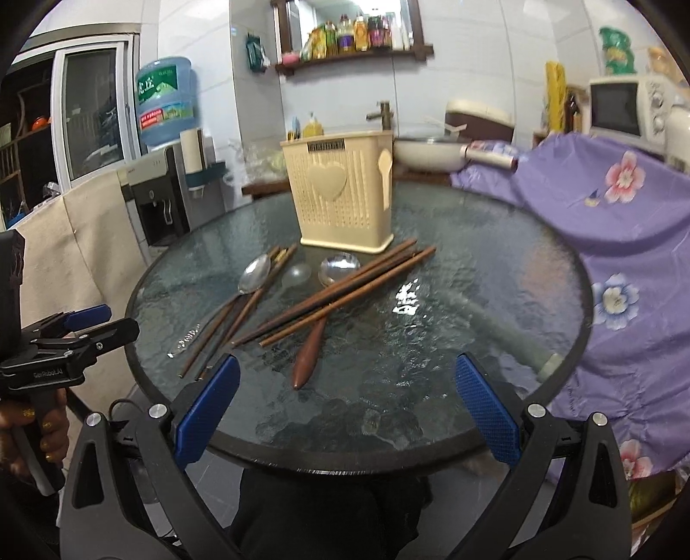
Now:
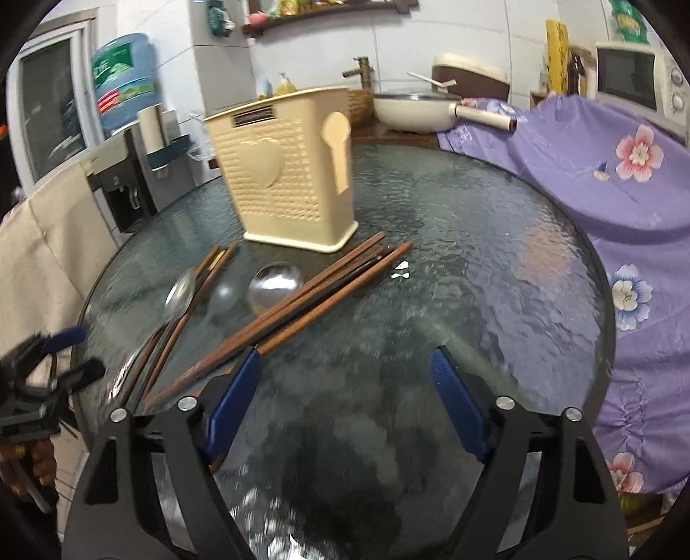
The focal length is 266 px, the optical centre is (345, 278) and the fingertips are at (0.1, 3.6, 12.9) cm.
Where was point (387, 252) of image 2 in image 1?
[419, 251]
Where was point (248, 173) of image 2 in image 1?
[314, 190]
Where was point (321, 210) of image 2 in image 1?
[371, 219]
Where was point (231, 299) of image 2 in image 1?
[304, 276]
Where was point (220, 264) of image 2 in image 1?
[284, 257]
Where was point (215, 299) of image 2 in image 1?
[288, 278]
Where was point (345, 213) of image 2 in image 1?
[386, 225]
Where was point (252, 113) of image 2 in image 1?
[324, 143]
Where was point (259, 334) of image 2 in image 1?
[333, 294]
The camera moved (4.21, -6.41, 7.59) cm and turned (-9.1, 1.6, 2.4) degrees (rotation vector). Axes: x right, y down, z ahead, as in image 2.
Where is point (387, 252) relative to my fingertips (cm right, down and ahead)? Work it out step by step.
In image 1: (419, 251)
Lens distortion: small
With the camera's turn undone = (419, 251) rotated by (9.1, -1.6, -2.4) degrees = (411, 205)
Disparity in y = 205 - 252 = -47 px
Pixels from centre = 205 - 278 = -73 px
Depth = (focal length * move down - pixels from centre * move ahead) / disparity = (266 * (-6.41) - (-73) * 7.59) / (-47) = (-1705.06 - (-554.07)) / (-47) = -1150.99 / (-47) = 24.5 cm
Right of the camera = (x - centre x) * depth / focal length = (387 - 345) * 24.5 / 266 = 3.9 cm
Down from the camera = (y - centre y) * depth / focal length = (252 - 278) * 24.5 / 266 = -2.4 cm
From the fingertips = (right, down, depth) - fingertips = (3.9, -2.4, 24.5) - (0.1, 3.6, 12.9) = (3.8, -6.0, 11.6) cm
Would the fingertips close on that exact spot? no
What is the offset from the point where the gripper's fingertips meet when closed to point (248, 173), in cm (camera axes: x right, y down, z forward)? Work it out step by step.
In image 1: (314, 190)
Lens distortion: too large to triangulate
Depth by eye: about 24.0 cm
Right of the camera: about -9.7 cm
Down from the camera: about -10.5 cm
From the fingertips = (right, down, depth) - fingertips = (-9.7, -10.5, 24.0) - (0.1, 3.6, 12.9) = (-9.8, -14.1, 11.1) cm
Would the fingertips close on that exact spot? no
